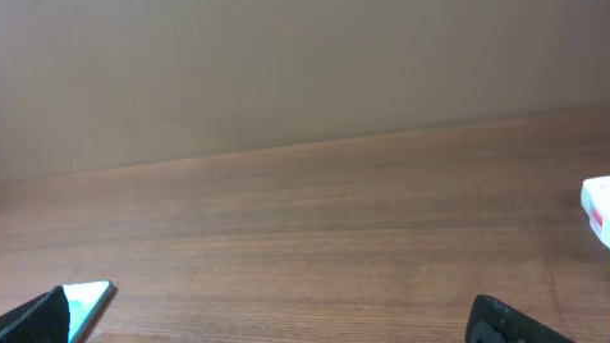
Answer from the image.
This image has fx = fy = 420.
Is pixel (106, 88) nearer the camera than pixel (160, 338), or is it the reverse?
pixel (160, 338)
How far back from the lens is pixel (510, 50) in m?
0.539
What distance separates pixel (308, 196) from the camera in m?
0.507
